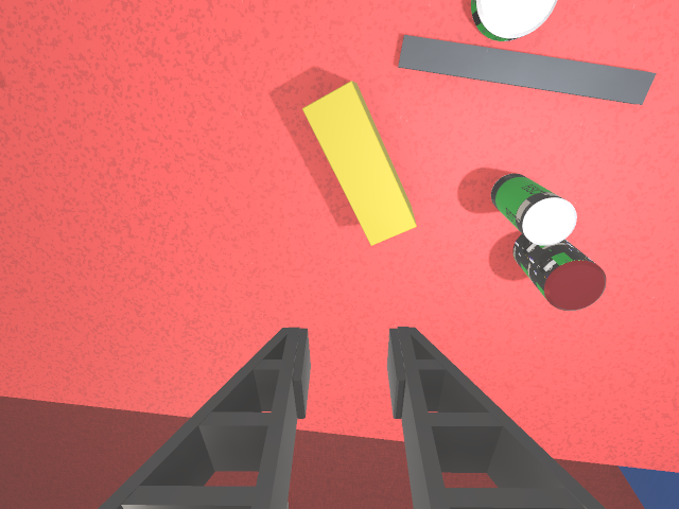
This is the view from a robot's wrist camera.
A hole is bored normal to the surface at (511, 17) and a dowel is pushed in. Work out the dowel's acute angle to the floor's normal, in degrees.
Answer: 0 degrees
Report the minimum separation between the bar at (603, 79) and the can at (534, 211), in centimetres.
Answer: 10.2 cm
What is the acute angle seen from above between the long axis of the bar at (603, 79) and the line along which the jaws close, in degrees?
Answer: 9 degrees
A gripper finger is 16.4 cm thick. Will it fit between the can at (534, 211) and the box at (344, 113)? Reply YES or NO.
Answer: NO
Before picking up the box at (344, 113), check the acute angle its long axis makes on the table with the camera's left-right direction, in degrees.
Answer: 63 degrees
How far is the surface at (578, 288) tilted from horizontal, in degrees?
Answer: 0 degrees
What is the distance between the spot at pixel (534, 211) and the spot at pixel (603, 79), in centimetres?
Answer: 19.9 cm
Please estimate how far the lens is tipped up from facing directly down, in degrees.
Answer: 24 degrees
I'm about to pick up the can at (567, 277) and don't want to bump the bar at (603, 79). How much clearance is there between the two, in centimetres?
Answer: 16.7 cm
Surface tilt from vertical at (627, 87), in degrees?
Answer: 90 degrees
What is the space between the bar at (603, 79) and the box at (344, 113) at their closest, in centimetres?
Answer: 5.3 cm
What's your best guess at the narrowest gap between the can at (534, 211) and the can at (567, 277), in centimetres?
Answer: 3.5 cm
